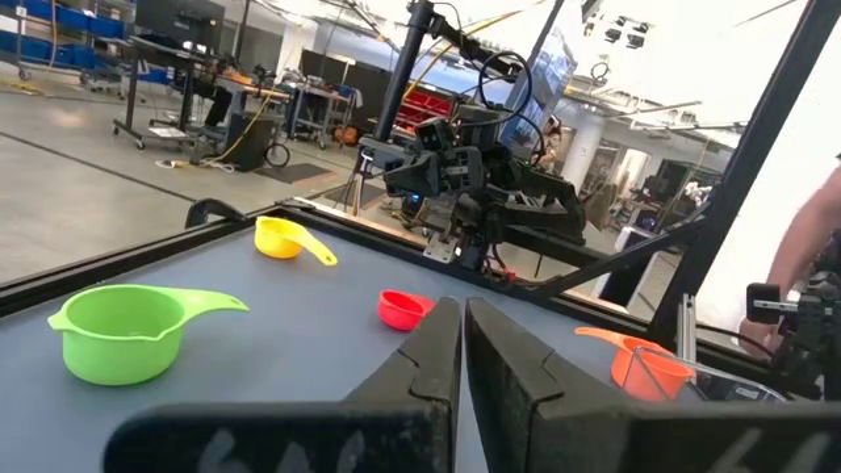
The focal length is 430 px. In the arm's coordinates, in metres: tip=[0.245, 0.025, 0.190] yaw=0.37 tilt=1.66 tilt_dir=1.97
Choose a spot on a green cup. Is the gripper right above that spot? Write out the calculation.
Green cup: at (118, 322)
Where the gripper would land: below the image
Error right in the image ~ -0.218 m
Error up in the image ~ 0.214 m
Image right, in the arm's axes = (cos(yaw), sin(yaw)) = (cos(0.37), sin(0.37)) = (0.932, 0.362)
Image up, in the arm's axes = (-sin(yaw), cos(yaw)) = (-0.362, 0.932)
Move = error right * image right + error up * image up = -0.218 * (0.932, 0.362) + 0.214 * (-0.362, 0.932) = (-0.281, 0.121) m
New position = tip + move = (0.245, 0.025) + (-0.281, 0.121) = (-0.036, 0.146) m
Length of the move = sqrt((-0.281)**2 + 0.121**2) = 0.306 m
Lined up (within 0.02 m)? 0.306 >= 0.02, so no
